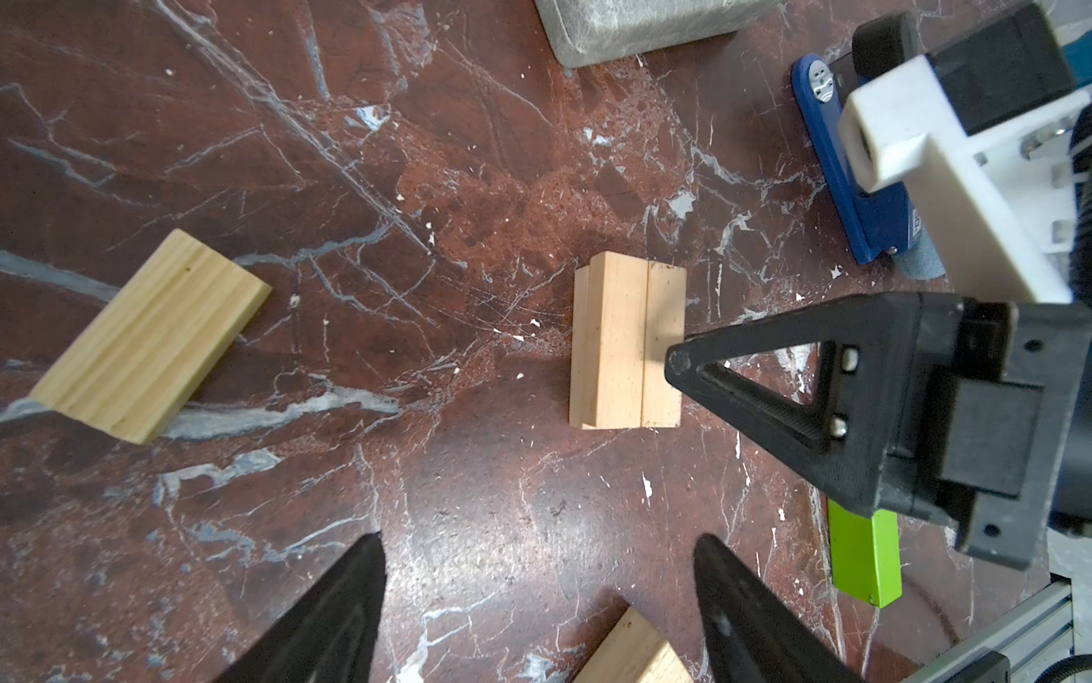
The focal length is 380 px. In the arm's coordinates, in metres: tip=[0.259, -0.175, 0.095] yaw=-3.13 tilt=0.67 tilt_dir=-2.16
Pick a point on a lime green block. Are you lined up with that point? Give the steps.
Lime green block: at (866, 563)
Going straight down, the gripper lands at: (459, 475)
Offset right in the picture ≈ 0.273 m
Offset up in the picture ≈ -0.078 m
Picture right, in the arm's axes = (cos(yaw), sin(yaw)) = (cos(-3.13), sin(-3.13)) = (-1.000, -0.012)
Picture up, in the arm's axes = (-sin(yaw), cos(yaw)) = (0.012, -1.000)
Move = offset right × picture right + offset up × picture up = 0.273 × (-1.000, -0.012) + (-0.078) × (0.012, -1.000) = (-0.274, 0.075) m
New position = tip + move = (0.259, -0.175) + (-0.274, 0.075) = (-0.015, -0.100) m
Length of the move = √((-0.274)² + 0.075²) = 0.284 m
Lined up (within 0.02 m)? 0.284 ≥ 0.02, so no
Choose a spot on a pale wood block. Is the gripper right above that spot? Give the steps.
Pale wood block: at (123, 380)
Going straight down, the gripper lands at: (459, 475)
Offset right in the picture ≈ -0.110 m
Offset up in the picture ≈ 0.041 m
Picture right, in the arm's axes = (cos(yaw), sin(yaw)) = (cos(-3.13), sin(-3.13)) = (-1.000, -0.012)
Picture up, in the arm's axes = (-sin(yaw), cos(yaw)) = (0.012, -1.000)
Move = offset right × picture right + offset up × picture up = -0.110 × (-1.000, -0.012) + 0.041 × (0.012, -1.000) = (0.110, -0.040) m
New position = tip + move = (0.259, -0.175) + (0.110, -0.040) = (0.369, -0.215) m
Length of the move = √(0.110² + (-0.040)²) = 0.117 m
Lined up (within 0.02 m)? 0.117 ≥ 0.02, so no
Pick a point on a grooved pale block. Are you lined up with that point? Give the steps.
Grooved pale block: at (661, 404)
Going straight down, the gripper lands at: (459, 475)
Offset right in the picture ≈ 0.090 m
Offset up in the picture ≈ 0.029 m
Picture right, in the arm's axes = (cos(yaw), sin(yaw)) = (cos(-3.13), sin(-3.13)) = (-1.000, -0.012)
Picture up, in the arm's axes = (-sin(yaw), cos(yaw)) = (0.012, -1.000)
Move = offset right × picture right + offset up × picture up = 0.090 × (-1.000, -0.012) + 0.029 × (0.012, -1.000) = (-0.090, -0.030) m
New position = tip + move = (0.259, -0.175) + (-0.090, -0.030) = (0.169, -0.205) m
Length of the move = √((-0.090)² + (-0.030)²) = 0.095 m
Lined up (within 0.02 m)? 0.095 ≥ 0.02, so no
